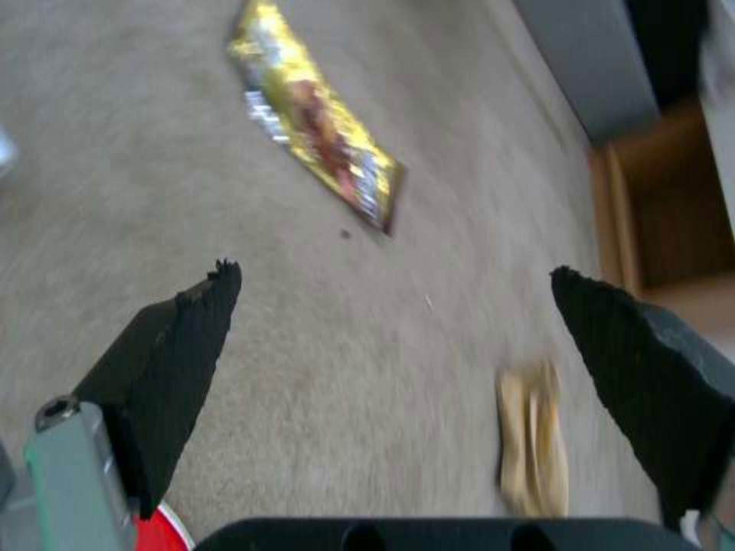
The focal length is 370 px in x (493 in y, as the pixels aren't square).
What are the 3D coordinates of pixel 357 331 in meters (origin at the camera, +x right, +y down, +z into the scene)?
(-0.012, 0.038, 0.357)

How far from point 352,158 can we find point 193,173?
0.16m

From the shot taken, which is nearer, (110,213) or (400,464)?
(110,213)

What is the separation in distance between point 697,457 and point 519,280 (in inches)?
22.84

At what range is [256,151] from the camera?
0.31 m

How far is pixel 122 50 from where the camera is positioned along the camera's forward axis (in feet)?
0.81

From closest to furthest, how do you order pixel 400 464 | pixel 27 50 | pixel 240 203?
pixel 27 50
pixel 240 203
pixel 400 464

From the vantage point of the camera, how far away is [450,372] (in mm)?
454

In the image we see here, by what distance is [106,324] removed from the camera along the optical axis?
220 millimetres

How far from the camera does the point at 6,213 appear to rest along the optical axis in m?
0.20

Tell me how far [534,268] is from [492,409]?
9.96 inches

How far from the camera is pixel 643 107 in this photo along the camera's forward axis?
3.315 feet

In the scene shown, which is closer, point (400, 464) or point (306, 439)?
point (306, 439)

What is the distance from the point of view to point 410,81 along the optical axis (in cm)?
47.7

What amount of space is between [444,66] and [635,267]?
844 millimetres

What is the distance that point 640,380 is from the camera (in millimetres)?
87

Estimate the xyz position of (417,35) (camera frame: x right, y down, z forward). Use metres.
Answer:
(0.064, -0.248, 0.504)

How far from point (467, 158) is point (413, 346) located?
259 mm

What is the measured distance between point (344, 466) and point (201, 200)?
201 millimetres

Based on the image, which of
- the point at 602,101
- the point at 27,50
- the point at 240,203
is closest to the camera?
the point at 27,50

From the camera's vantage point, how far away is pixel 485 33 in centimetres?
66.0

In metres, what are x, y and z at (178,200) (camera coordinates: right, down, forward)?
(-0.133, -0.041, 0.258)
